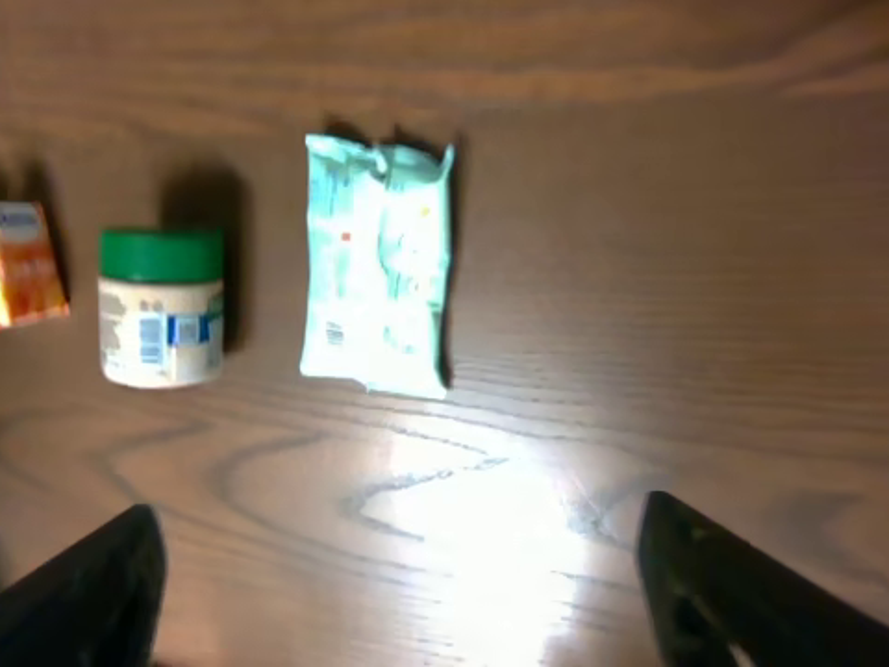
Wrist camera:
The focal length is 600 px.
1. Sideways adjustment for the jar located at (163, 308) in centimeters?
11.8 centimetres to the left
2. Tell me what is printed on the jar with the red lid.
The jar's lid is green, not red; its label has a barcode and a blue patch.
3. After going 9 centimetres forward, am I still short of the jar located at (163, 308)?
yes
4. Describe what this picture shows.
A wooden surface seen from above holds a lidded jar, a pale green packet and a partly visible orange package, with dark gripper fingers at the bottom corners.
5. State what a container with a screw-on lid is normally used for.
Storing things and keeping them sealed
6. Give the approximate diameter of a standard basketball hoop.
About 45 cm (18 inches)
